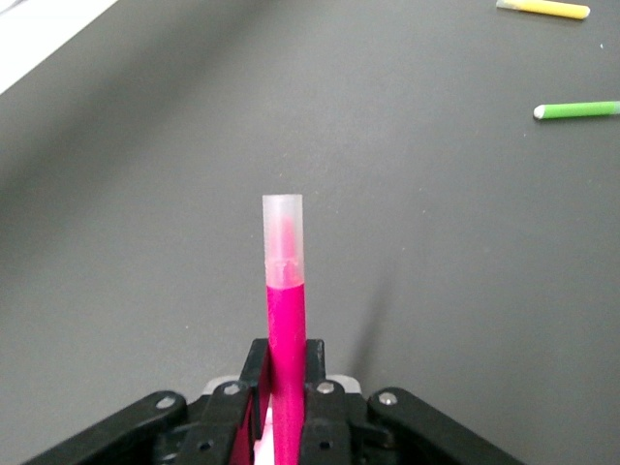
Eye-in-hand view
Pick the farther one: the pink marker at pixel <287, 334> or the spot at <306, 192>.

the spot at <306, 192>

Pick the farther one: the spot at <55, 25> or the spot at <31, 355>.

the spot at <55, 25>

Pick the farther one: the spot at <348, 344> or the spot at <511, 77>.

the spot at <511, 77>

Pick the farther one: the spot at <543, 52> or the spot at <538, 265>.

the spot at <543, 52>

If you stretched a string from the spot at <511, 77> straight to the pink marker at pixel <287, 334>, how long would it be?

510 millimeters

